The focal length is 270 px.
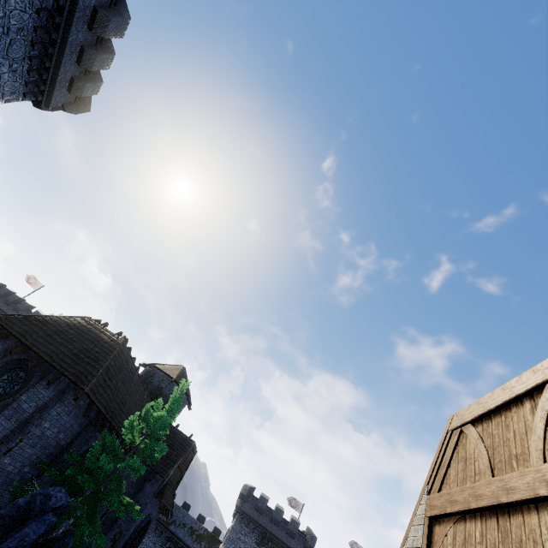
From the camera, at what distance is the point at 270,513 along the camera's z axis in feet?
127

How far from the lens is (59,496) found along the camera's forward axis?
1031 centimetres

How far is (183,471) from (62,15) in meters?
31.5

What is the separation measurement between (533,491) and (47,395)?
15.9m

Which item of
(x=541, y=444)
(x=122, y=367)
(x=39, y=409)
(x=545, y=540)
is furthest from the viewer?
(x=122, y=367)

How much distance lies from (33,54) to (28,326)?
14.4m

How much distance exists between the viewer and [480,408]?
5539mm

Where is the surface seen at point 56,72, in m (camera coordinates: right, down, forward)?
(-12.54, -11.65, 15.83)

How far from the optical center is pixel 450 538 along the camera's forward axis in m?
4.82

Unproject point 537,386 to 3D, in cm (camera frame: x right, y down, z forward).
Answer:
(433, 185, 450)

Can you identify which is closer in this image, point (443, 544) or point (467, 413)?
point (443, 544)

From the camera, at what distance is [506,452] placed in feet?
15.0

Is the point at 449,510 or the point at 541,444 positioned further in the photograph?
the point at 449,510

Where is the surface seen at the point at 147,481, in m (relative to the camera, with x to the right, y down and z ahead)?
(-9.07, 14.91, 19.67)

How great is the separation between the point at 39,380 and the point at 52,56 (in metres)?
16.8

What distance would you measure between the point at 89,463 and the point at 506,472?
49.6 ft

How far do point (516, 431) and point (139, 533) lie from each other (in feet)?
90.9

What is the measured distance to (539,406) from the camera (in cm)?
433

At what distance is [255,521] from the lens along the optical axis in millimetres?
37969

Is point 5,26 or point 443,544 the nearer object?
point 443,544

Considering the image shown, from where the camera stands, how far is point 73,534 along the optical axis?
1149 cm

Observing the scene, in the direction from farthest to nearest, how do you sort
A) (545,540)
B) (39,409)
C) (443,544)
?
1. (39,409)
2. (443,544)
3. (545,540)

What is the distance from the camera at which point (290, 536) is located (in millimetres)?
37125
